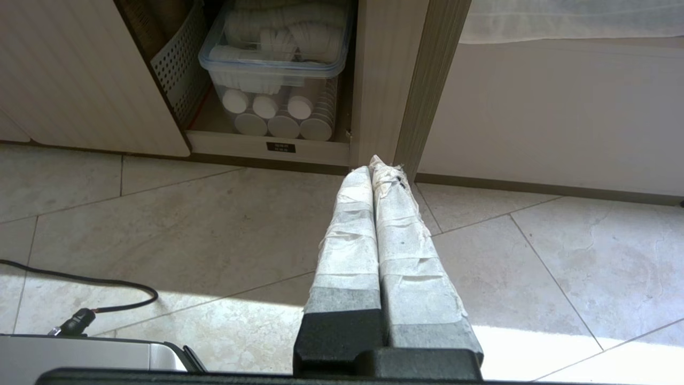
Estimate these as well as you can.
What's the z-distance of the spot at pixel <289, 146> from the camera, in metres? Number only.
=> 0.839
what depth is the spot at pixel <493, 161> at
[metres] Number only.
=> 0.823
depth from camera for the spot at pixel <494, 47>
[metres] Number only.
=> 0.595
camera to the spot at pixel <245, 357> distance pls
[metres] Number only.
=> 0.663
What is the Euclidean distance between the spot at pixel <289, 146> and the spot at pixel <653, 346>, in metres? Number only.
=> 0.887
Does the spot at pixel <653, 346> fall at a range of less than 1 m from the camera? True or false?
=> true
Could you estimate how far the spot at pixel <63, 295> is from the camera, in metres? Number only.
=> 0.718
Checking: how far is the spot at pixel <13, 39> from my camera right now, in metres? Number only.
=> 0.628
